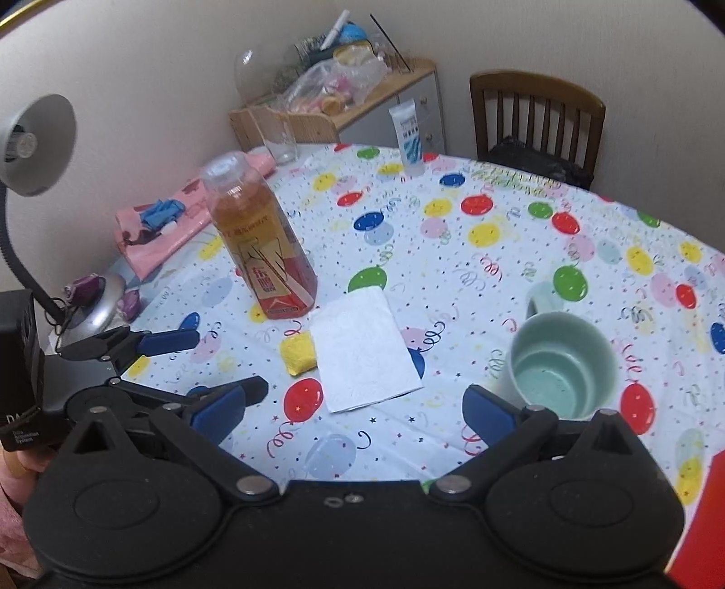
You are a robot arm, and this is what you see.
The spot at (x=254, y=82) appears at a camera distance of 715 millimetres.
Taking the spot at (x=222, y=466) as the reference, the table @ (x=522, y=236) is farther away by 319 millimetres.
Measured point to point, the spot at (x=592, y=198) and the table @ (x=522, y=236) are 165 millimetres apart.
The spot at (x=592, y=198) is farther from the camera than the spot at (x=339, y=361) by 80 millimetres.
The 3D distance between the spot at (x=164, y=135) and the spot at (x=339, y=361) comes to 736 millimetres.
From the lens, the spot at (x=486, y=313) is about 327 millimetres away.
The spot at (x=413, y=332) has a depth from the camera of 335 millimetres.
From where the picture was taken, the spot at (x=164, y=135) is about 651 millimetres away.
